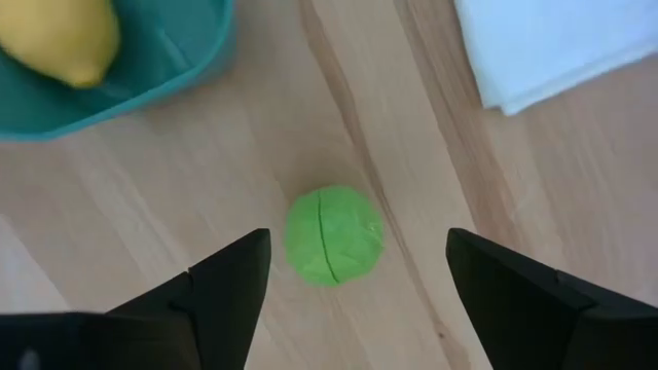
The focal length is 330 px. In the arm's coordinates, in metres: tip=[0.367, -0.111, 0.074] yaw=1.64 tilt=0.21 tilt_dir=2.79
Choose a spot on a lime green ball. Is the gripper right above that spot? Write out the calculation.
Lime green ball: at (334, 227)
Going straight down, the gripper lands at: (345, 214)
Offset right in the picture ≈ -0.005 m
Offset up in the picture ≈ -0.006 m
Picture right, in the arm's axes = (cos(yaw), sin(yaw)) = (cos(1.64), sin(1.64)) = (-0.069, 0.998)
Picture up, in the arm's axes = (-sin(yaw), cos(yaw)) = (-0.998, -0.069)
Move = offset right × picture right + offset up × picture up = -0.005 × (-0.069, 0.998) + (-0.006) × (-0.998, -0.069) = (0.006, -0.005) m
Target = tip + move = (0.367, -0.111) + (0.006, -0.005) = (0.373, -0.116) m
Distance to move = √(0.006² + (-0.005)²) = 0.008 m
Lined up (within 0.02 m)? 0.008 < 0.02, so yes
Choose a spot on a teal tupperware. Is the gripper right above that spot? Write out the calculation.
Teal tupperware: at (177, 50)
Going straight down, the gripper lands at: (345, 214)
Offset right in the picture ≈ -0.081 m
Offset up in the picture ≈ 0.079 m
Picture right, in the arm's axes = (cos(yaw), sin(yaw)) = (cos(1.64), sin(1.64)) = (-0.069, 0.998)
Picture up, in the arm's axes = (-sin(yaw), cos(yaw)) = (-0.998, -0.069)
Move = offset right × picture right + offset up × picture up = -0.081 × (-0.069, 0.998) + 0.079 × (-0.998, -0.069) = (-0.073, -0.086) m
Target = tip + move = (0.367, -0.111) + (-0.073, -0.086) = (0.294, -0.197) m
Distance to move = √((-0.073)² + (-0.086)²) = 0.113 m
Lined up (within 0.02 m)? 0.113 ≥ 0.02, so no
